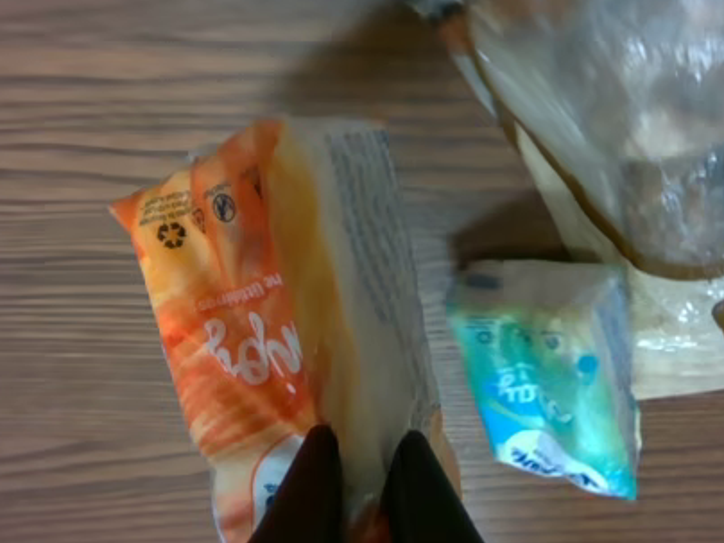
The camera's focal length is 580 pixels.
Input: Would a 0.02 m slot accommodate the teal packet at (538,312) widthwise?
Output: no
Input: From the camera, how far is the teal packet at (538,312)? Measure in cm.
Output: 16 cm
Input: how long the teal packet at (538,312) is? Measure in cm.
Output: 7 cm
